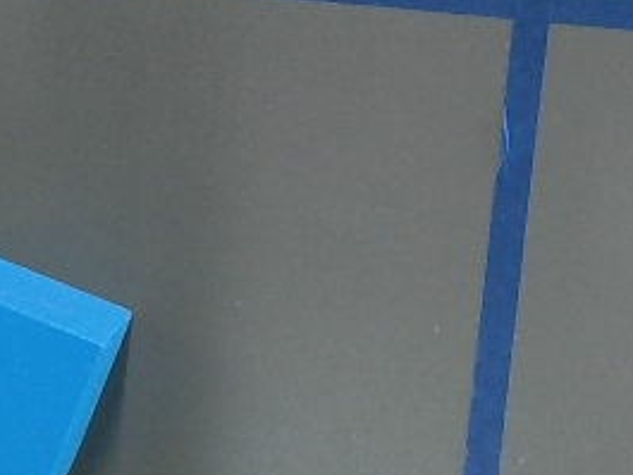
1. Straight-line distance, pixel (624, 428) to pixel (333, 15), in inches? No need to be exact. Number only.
6
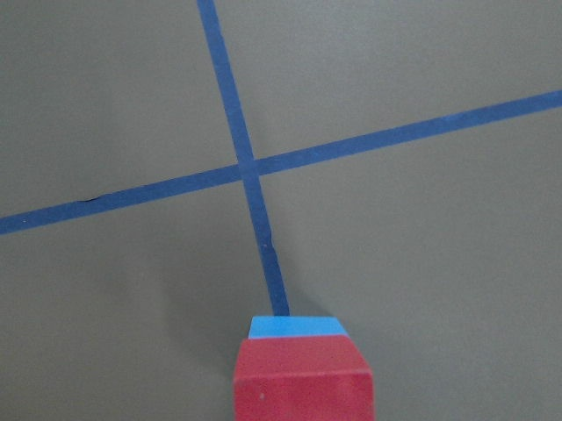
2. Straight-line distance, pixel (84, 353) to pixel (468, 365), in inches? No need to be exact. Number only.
9
